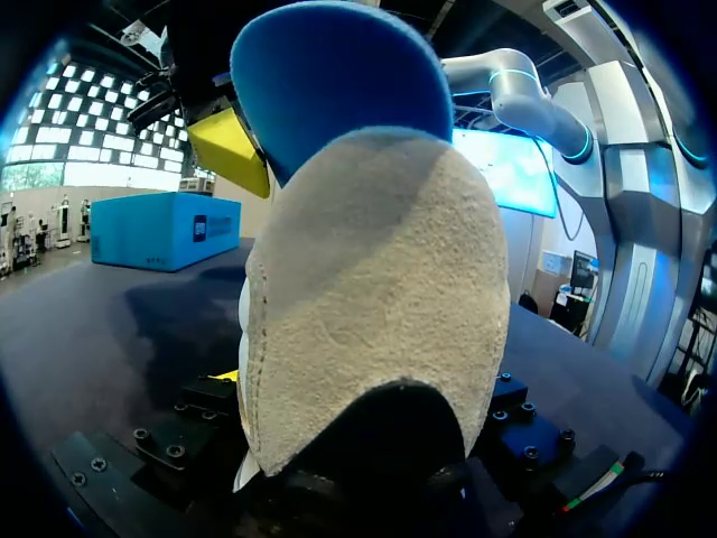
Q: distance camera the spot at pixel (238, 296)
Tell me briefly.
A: 28.1 cm from the camera.
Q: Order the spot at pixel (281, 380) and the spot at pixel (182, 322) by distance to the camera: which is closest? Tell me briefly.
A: The nearer one is the spot at pixel (281, 380).
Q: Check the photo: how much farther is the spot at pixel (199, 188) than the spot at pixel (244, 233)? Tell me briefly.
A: The spot at pixel (199, 188) sits 86.6 cm further back.
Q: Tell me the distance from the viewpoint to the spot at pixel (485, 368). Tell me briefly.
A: Around 4.5 cm.
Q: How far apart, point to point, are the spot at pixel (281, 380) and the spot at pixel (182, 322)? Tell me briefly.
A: It's about 21.2 cm.
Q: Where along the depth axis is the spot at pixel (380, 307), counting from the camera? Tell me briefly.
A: I'd estimate 4.3 cm.
